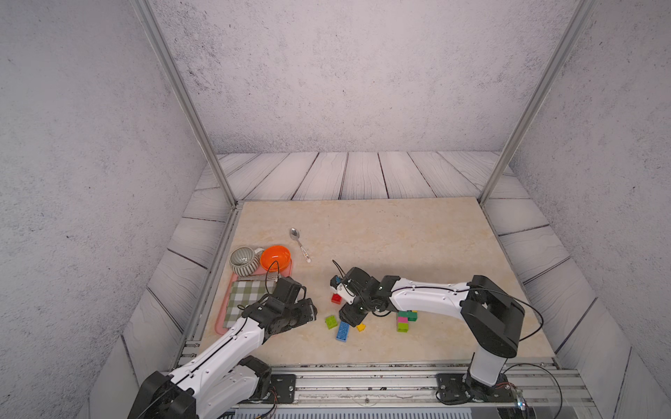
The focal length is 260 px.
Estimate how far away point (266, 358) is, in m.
0.803
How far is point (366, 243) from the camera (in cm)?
107.9
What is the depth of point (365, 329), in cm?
85.7
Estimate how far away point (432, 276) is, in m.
1.008
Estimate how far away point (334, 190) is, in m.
1.233
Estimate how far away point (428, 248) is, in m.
1.067
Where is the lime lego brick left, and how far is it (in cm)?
(331, 322), 85.9 cm
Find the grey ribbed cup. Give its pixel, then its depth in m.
(244, 261), 1.018 m
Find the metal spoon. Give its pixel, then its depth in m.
(294, 232), 1.095 m
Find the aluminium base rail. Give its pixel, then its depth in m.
(367, 381), 0.769 m
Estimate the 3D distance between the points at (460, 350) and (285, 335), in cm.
55.2
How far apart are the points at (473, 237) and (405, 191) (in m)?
0.354
